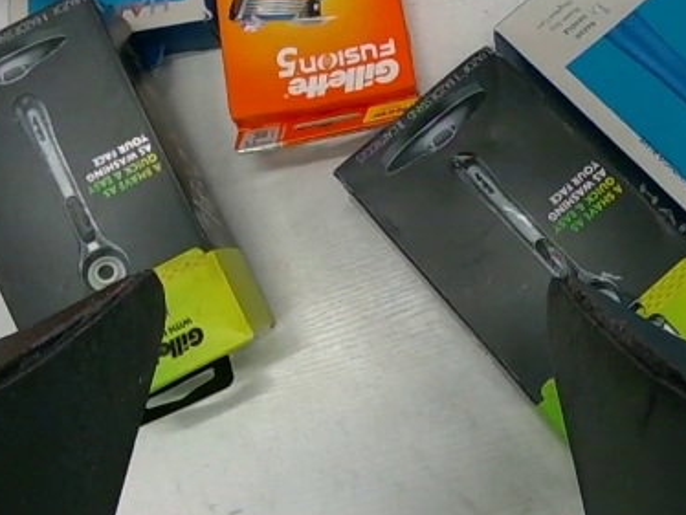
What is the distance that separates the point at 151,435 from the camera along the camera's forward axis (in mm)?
381

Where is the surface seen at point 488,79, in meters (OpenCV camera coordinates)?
(0.068, -0.083, 0.327)

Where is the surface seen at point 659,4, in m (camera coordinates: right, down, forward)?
(0.156, -0.125, 0.338)

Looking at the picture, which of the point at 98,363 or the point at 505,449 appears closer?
the point at 98,363

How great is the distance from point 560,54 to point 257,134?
0.520ft

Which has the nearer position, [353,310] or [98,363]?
[98,363]

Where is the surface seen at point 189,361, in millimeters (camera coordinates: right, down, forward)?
(-68, 46, 330)

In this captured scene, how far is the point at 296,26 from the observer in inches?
14.96

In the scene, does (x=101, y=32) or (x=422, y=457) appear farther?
(x=422, y=457)

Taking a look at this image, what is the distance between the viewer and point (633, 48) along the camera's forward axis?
0.337 meters

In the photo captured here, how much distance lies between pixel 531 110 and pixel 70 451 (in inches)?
10.39

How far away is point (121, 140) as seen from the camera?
0.329 meters

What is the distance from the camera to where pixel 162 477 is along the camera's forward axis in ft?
1.235

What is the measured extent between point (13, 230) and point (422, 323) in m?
0.198

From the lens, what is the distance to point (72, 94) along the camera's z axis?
0.330m

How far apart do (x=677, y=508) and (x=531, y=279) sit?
23.0cm

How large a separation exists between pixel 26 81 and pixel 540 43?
0.244m

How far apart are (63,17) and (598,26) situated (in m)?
0.255

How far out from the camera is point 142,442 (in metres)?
0.381

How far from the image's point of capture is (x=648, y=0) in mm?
339

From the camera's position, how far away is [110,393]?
12.5cm

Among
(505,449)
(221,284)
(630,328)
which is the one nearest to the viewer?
(630,328)

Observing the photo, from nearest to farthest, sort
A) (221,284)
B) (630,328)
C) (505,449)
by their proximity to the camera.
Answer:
(630,328), (221,284), (505,449)
